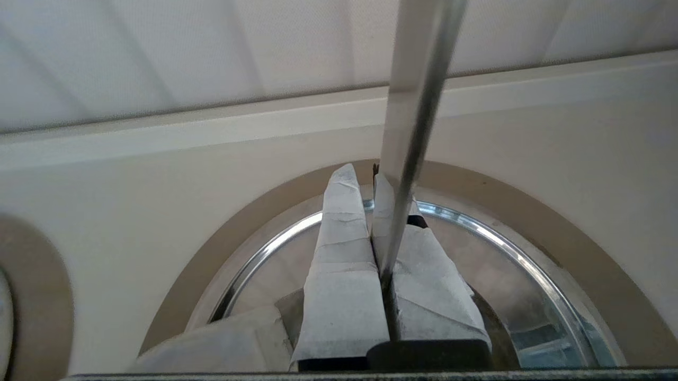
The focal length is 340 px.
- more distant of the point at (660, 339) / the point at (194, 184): point at (194, 184)
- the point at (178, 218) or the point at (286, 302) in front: point at (286, 302)
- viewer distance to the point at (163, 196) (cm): 28.0
